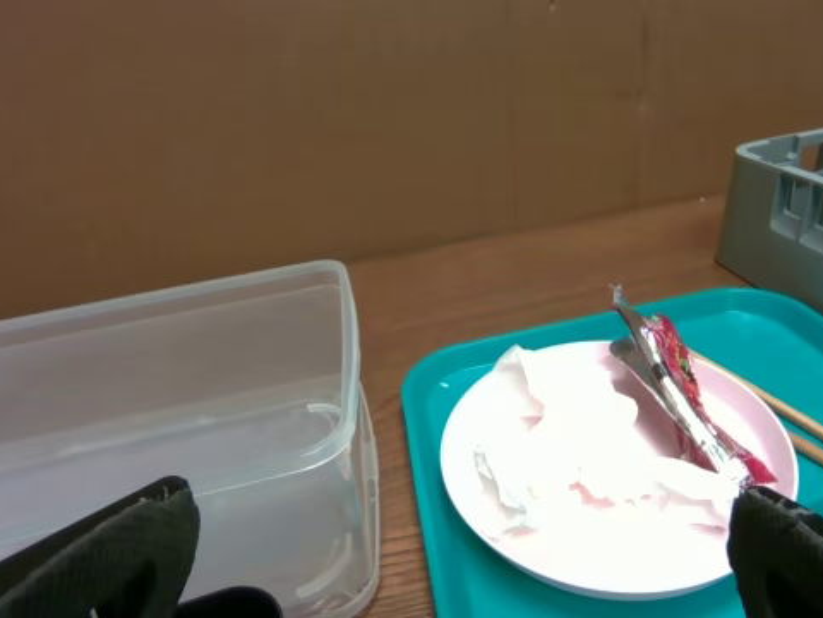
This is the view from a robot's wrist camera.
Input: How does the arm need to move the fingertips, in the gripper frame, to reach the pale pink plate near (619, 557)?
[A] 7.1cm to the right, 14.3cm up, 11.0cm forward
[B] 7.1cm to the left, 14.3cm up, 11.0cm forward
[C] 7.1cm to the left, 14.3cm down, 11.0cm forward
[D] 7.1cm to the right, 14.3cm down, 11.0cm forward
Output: [D] 7.1cm to the right, 14.3cm down, 11.0cm forward
